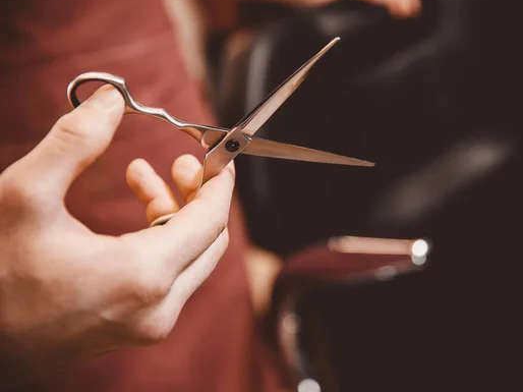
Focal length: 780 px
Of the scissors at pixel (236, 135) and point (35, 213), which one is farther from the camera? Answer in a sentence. Between the scissors at pixel (236, 135) and point (35, 213), the one that lies farther from the camera is the scissors at pixel (236, 135).
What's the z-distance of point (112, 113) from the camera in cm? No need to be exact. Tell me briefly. Point (112, 113) lies at roughly 35 cm from the camera.
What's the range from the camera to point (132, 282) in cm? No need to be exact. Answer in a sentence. Relative to the camera, point (132, 282) sits at a depth of 35 cm.
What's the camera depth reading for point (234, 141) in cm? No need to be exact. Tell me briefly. The camera is separated from point (234, 141) by 39 cm.
